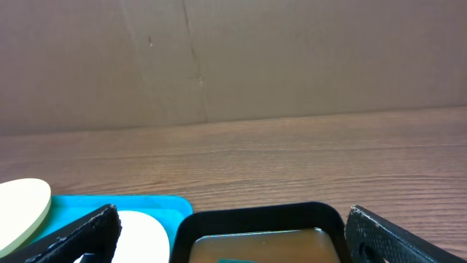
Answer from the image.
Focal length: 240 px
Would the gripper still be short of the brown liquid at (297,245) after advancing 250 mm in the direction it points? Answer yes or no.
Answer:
no
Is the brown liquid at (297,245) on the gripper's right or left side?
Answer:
Looks like right.
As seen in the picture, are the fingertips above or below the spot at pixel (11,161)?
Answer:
The fingertips appear below the spot at pixel (11,161) in the picture.
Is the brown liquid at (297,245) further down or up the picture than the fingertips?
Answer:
In the picture, the brown liquid at (297,245) appears further down.
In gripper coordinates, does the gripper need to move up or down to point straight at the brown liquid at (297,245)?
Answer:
You'd move down.
